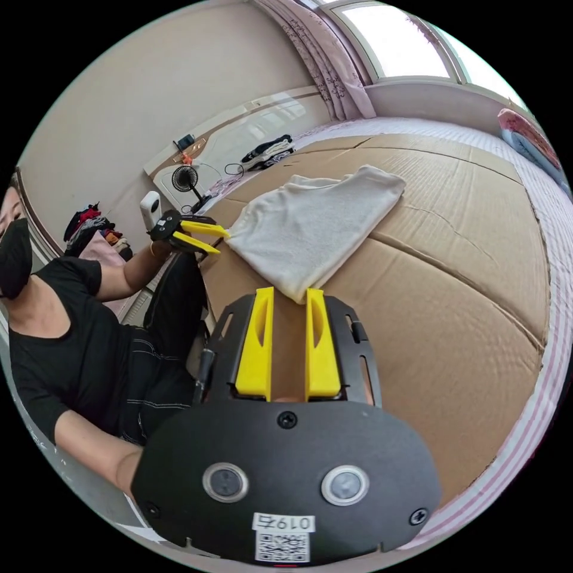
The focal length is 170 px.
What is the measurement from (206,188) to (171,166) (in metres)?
0.444

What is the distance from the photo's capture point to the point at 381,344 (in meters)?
0.166

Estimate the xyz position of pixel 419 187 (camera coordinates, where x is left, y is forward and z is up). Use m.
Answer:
(-0.311, 0.274, 0.244)

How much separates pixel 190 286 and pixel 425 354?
2.643ft

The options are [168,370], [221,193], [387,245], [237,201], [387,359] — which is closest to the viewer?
[387,359]

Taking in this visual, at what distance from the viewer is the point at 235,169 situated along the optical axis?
51.31 inches

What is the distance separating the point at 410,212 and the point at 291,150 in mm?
1257

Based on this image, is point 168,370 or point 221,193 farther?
point 221,193

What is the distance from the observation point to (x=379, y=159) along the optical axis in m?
0.434

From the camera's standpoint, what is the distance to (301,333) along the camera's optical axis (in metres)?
0.218

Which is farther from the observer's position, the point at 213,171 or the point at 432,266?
the point at 213,171

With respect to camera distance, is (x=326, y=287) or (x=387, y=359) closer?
(x=387, y=359)

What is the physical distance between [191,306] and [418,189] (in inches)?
35.36

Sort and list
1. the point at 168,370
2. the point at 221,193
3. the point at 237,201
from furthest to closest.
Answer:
the point at 221,193
the point at 237,201
the point at 168,370

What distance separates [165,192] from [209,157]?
539 mm

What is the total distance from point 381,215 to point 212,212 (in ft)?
2.935

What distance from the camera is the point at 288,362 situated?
204mm

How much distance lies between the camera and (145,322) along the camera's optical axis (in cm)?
58.9

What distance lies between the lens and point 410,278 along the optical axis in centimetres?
18.8

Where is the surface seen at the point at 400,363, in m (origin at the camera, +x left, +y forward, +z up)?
(-0.121, 0.145, -0.077)

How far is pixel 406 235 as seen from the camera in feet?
0.740

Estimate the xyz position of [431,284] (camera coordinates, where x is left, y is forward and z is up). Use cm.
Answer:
(-18.6, 16.9, 0.8)

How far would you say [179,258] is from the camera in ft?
2.211
